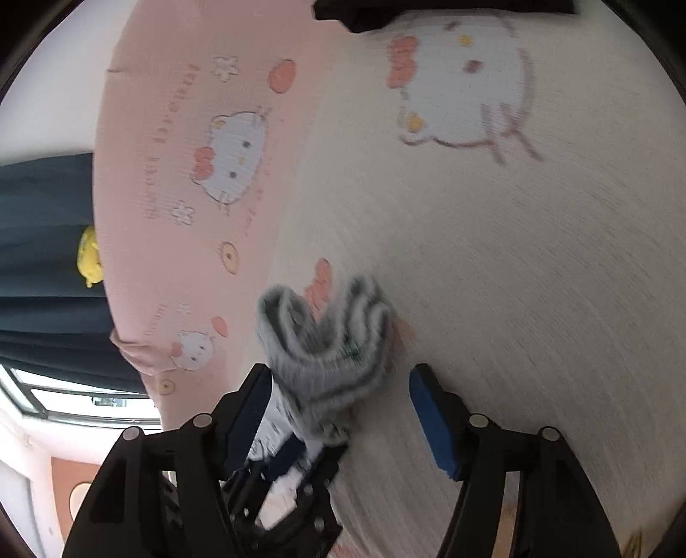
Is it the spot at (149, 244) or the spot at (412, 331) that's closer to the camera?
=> Closer: the spot at (412, 331)
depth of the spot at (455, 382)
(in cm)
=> Looks like 11.2 centimetres.
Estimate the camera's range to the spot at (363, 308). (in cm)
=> It's about 14.7 centimetres away.
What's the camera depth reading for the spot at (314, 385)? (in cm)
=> 12.1 centimetres, roughly.
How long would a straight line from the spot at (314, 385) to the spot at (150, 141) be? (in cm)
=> That's roughly 57.5 centimetres.
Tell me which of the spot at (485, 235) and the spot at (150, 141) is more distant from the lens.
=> Probably the spot at (150, 141).
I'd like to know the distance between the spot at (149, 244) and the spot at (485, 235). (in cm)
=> Just about 65.1 centimetres.
